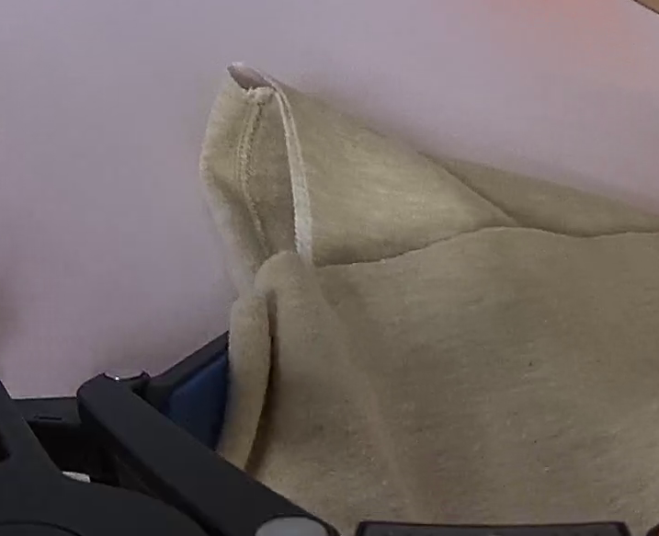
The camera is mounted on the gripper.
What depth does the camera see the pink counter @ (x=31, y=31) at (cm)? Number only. 19.5
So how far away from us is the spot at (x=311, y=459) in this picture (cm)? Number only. 14.5
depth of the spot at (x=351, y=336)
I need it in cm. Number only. 16.7
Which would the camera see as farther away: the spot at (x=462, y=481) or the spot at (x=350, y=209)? spot at (x=350, y=209)
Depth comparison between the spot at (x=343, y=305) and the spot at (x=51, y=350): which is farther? spot at (x=343, y=305)
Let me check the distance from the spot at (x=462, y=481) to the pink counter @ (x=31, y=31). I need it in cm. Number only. 17.9
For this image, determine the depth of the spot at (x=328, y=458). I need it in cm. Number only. 14.6
